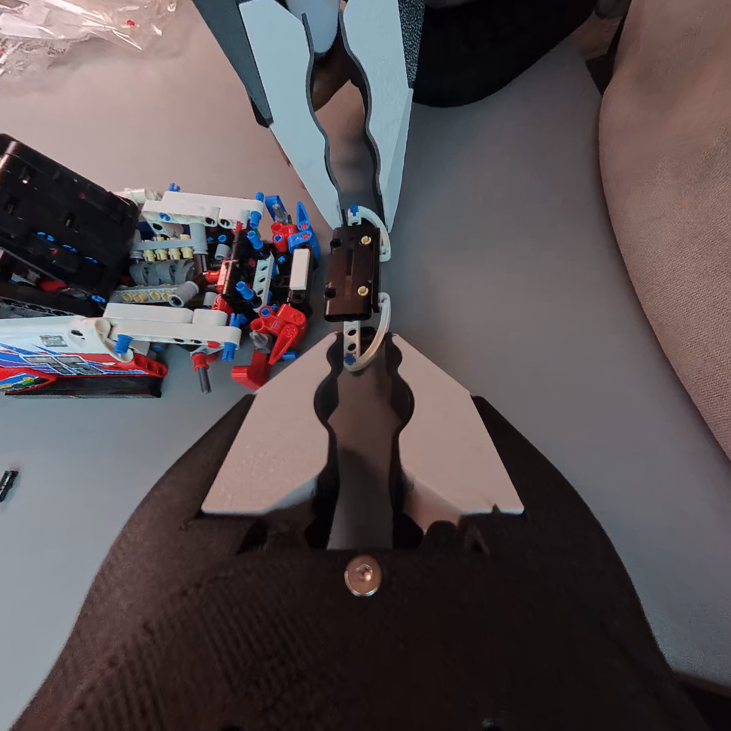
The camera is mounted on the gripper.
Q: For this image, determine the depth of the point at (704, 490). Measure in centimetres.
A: 12.5 centimetres
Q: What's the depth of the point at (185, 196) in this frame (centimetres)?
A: 17.2 centimetres
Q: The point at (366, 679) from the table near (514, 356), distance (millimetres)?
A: 147 millimetres
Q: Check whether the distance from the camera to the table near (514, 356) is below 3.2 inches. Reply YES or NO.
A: NO
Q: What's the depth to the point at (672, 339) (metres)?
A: 0.143 metres
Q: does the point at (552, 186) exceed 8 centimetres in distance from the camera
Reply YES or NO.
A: YES
